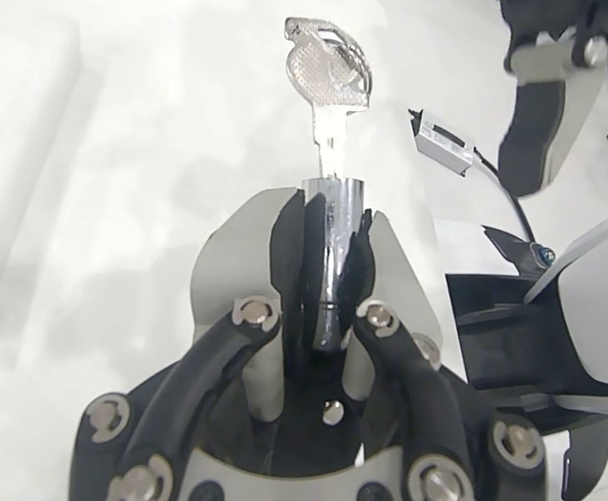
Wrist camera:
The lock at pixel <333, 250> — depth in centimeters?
11
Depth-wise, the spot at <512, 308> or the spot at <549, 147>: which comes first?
spot at <549, 147>
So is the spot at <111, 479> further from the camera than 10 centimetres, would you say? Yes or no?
No
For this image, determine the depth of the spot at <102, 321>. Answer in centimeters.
28
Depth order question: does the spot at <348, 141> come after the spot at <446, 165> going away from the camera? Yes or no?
No
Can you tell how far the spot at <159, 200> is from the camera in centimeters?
33
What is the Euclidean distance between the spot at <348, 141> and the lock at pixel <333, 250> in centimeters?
35
